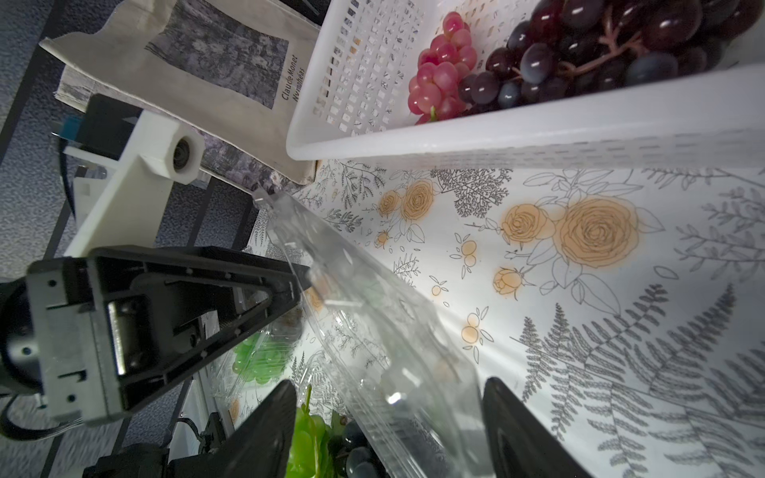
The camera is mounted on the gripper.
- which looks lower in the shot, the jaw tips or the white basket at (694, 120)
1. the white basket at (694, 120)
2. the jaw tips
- 2
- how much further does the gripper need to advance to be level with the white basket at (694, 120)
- 0.7 centimeters
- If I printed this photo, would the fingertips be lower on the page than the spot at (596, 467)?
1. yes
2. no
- 2
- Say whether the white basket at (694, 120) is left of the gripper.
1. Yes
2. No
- 2
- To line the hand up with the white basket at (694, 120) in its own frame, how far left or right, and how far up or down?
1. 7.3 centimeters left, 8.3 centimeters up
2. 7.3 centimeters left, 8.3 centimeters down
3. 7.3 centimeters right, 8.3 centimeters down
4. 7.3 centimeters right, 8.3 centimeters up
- 4
